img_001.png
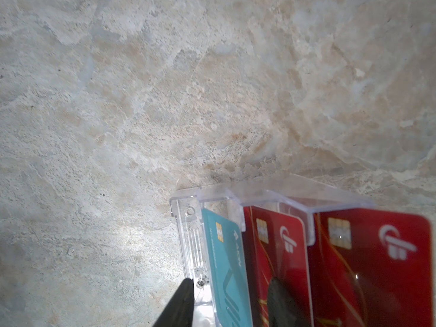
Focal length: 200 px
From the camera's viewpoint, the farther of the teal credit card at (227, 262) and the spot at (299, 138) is the spot at (299, 138).
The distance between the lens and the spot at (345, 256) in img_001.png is 0.075 m.
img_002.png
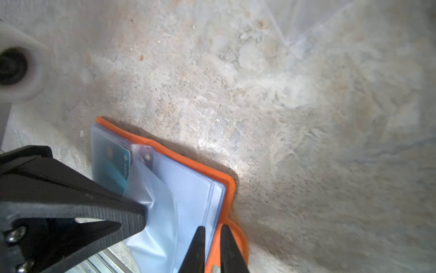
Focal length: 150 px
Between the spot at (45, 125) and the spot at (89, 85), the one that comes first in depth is the spot at (89, 85).
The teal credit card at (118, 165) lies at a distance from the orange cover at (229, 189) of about 0.095 m.
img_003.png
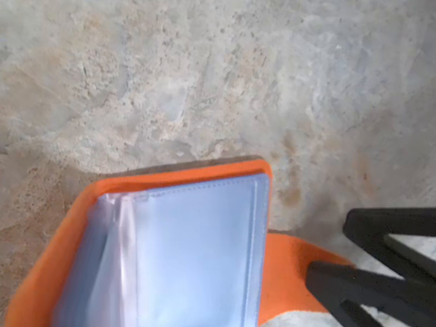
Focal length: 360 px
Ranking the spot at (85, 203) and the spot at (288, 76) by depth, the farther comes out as the spot at (288, 76).
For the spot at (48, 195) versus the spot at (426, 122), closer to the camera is the spot at (48, 195).
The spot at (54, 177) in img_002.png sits 0.095 m from the camera.
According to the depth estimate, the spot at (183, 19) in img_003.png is 0.127 m from the camera.
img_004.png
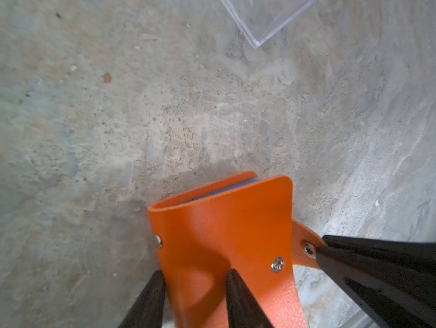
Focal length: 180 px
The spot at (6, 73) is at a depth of 0.059 m.
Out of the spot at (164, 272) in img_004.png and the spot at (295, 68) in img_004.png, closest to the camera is the spot at (164, 272) in img_004.png.
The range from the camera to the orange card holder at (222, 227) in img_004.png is 0.086 m.
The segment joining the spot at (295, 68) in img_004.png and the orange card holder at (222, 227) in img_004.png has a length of 0.110 m.
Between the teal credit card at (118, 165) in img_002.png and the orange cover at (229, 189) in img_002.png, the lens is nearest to the orange cover.
